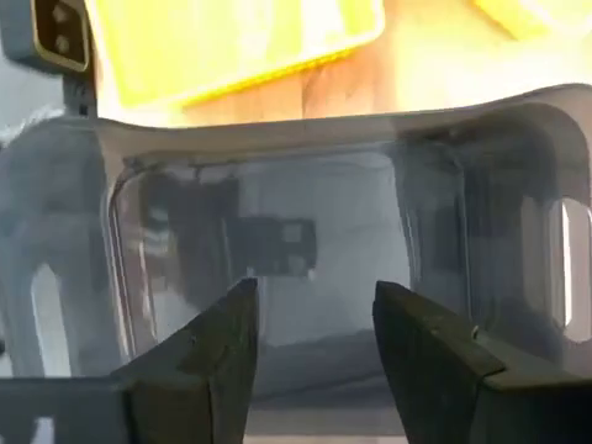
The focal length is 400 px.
In the depth comparison of the spot at 287,264 and the spot at 431,371, the closer one is the spot at 431,371.
In the depth comparison of the spot at 301,286 and the spot at 160,117, the closer one is the spot at 301,286.
From the lens, the spot at 560,35 is about twenty-four centimetres away.
The distance between the camera and the spot at 153,26 comes out to twenty-seven centimetres.
The distance separating the spot at 326,33 and the spot at 560,35 is roughly fourteen centimetres.
Seen from the camera, the spot at 326,33 lies at a depth of twenty-five centimetres.
